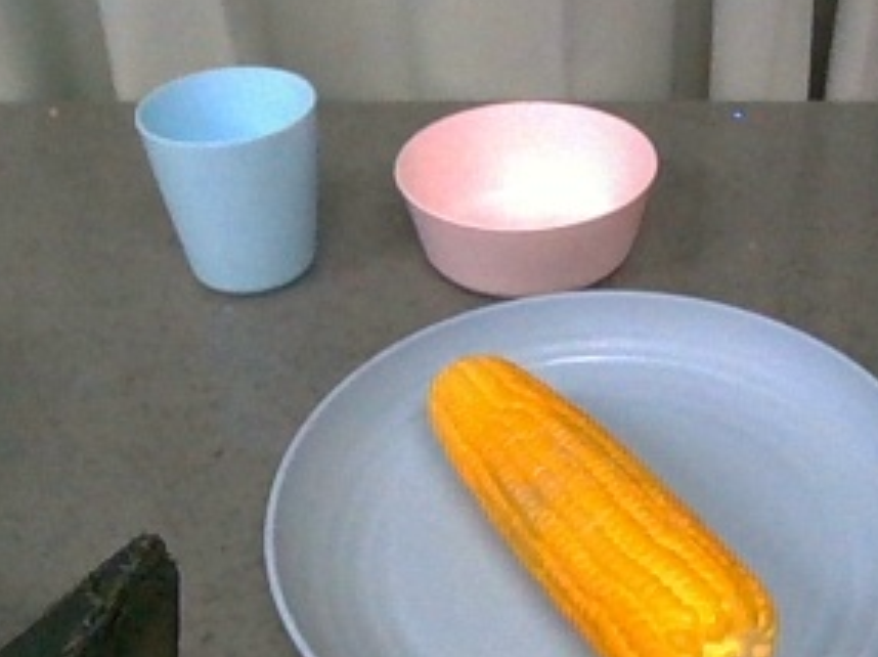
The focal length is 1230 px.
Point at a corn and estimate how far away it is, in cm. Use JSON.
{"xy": [633, 569], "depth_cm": 35.4}
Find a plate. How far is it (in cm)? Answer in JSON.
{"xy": [409, 606], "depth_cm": 39.5}
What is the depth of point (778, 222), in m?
0.614
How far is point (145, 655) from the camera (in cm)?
9.1
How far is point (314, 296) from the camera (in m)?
0.558
